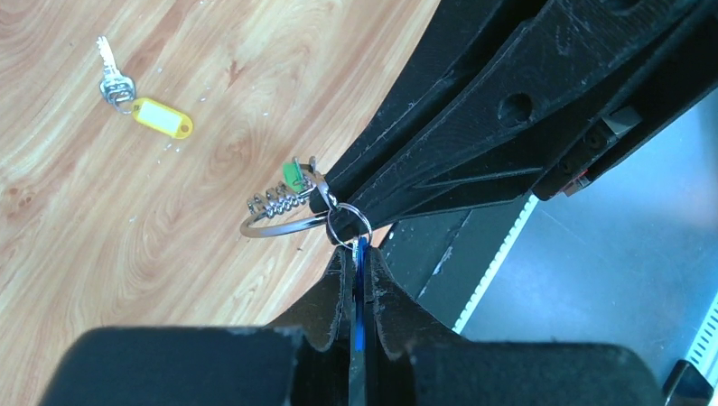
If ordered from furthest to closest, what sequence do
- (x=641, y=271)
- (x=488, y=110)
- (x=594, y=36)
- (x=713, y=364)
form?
(x=713, y=364) → (x=641, y=271) → (x=488, y=110) → (x=594, y=36)

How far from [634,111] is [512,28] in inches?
1.82

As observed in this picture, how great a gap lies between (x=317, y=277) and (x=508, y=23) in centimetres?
30.8

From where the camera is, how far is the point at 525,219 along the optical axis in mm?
438

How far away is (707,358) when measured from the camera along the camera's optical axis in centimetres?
53.8

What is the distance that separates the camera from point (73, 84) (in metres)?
0.309

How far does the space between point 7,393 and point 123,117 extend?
0.774ft

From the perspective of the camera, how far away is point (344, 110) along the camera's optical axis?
0.375m

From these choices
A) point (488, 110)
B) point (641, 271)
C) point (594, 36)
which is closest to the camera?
point (594, 36)

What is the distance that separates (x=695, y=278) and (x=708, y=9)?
612mm

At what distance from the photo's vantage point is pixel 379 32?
1.255 feet

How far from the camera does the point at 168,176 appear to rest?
0.332 metres

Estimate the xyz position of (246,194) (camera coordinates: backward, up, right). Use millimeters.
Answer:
(-352, 8, -101)

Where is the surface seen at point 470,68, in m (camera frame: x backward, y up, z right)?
(-0.111, 0.038, 0.032)

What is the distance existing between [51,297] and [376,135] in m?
0.327

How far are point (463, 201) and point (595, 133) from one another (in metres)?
0.053

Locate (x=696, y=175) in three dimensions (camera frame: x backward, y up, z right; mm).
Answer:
(-521, 37, 458)

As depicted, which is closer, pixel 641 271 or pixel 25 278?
pixel 25 278

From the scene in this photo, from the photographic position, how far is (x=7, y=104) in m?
0.298

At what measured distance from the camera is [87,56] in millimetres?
312

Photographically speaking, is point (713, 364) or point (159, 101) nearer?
point (159, 101)

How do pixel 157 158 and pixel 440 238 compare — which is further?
pixel 440 238

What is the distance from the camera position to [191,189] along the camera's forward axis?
338 mm
